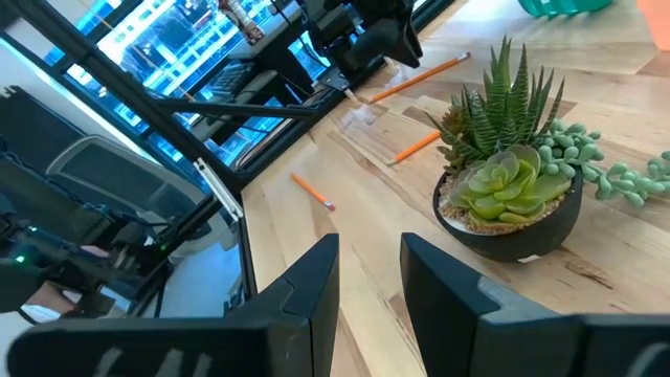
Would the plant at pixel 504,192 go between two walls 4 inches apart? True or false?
true
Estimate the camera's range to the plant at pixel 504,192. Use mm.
around 216 millimeters
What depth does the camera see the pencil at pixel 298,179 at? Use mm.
around 585 millimeters
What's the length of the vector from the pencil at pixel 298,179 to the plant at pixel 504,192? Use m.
around 0.410 meters
